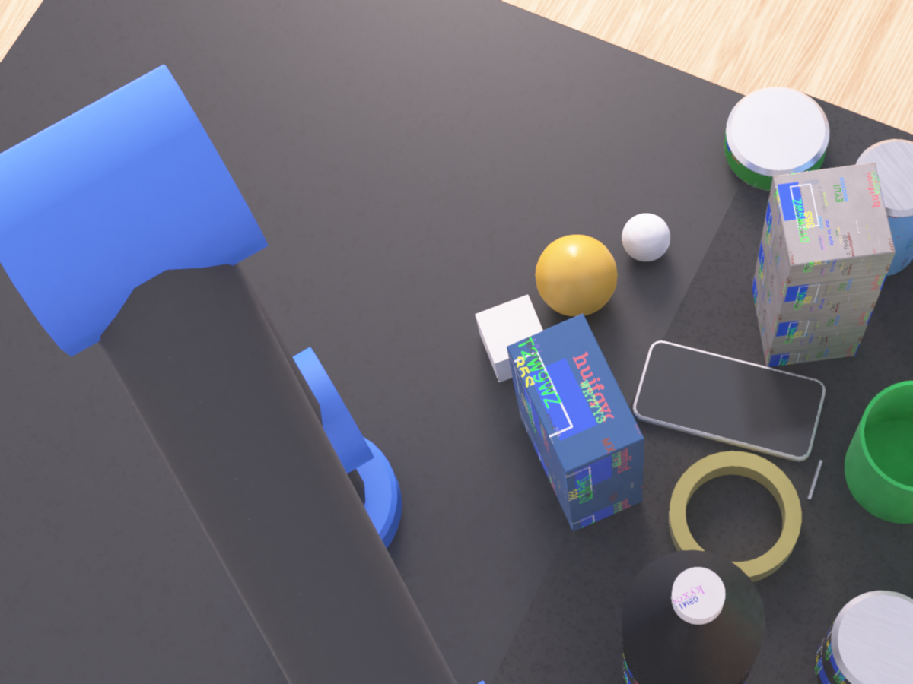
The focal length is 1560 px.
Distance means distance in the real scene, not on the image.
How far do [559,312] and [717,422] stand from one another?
0.510 ft

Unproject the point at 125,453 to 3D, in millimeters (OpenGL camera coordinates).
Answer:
(-274, -92, -1290)

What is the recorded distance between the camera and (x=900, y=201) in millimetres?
1167

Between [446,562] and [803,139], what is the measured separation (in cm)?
45.6

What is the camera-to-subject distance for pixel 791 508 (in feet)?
3.91

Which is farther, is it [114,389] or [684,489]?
[114,389]

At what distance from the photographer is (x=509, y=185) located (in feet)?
4.41

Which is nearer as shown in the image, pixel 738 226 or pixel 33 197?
pixel 33 197

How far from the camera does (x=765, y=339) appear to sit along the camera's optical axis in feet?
4.07

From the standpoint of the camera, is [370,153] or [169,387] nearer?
[169,387]

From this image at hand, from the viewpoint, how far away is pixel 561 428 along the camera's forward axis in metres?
1.08

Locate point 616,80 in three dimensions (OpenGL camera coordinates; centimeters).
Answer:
(14.1, 23.1, -137.0)

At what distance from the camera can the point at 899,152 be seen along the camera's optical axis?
1182 millimetres

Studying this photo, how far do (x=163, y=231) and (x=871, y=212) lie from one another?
60.6 cm

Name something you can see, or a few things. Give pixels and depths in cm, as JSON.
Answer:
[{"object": "can", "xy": [775, 135], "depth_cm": 129.4}, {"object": "block", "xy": [506, 330], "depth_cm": 124.6}]

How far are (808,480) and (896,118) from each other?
0.96 metres

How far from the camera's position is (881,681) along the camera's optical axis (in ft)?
3.46

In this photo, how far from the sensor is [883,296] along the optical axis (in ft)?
4.17
